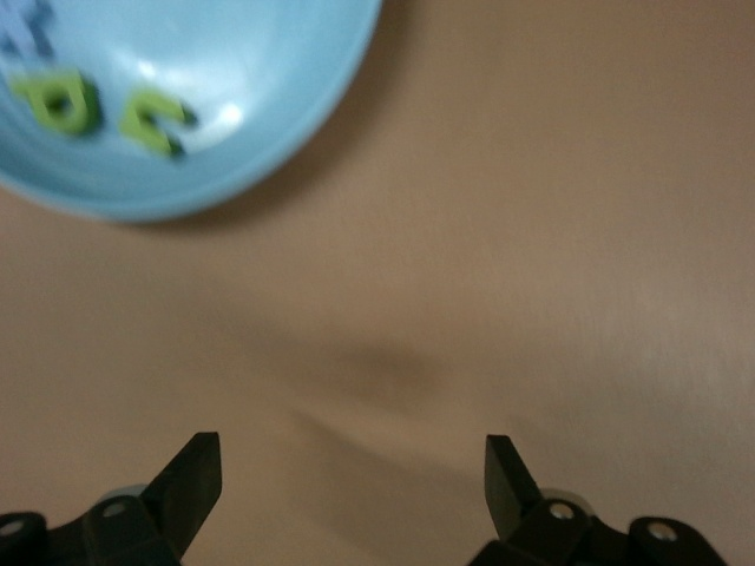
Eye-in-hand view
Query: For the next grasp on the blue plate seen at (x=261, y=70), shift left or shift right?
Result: Left.
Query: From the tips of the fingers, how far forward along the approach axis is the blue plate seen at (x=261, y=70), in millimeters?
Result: Approximately 34 millimeters.
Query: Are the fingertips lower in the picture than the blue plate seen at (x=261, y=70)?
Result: Yes.
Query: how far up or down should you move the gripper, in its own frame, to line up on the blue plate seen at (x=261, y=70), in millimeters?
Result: Up: 149 millimeters.
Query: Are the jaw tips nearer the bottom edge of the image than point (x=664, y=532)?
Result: No.
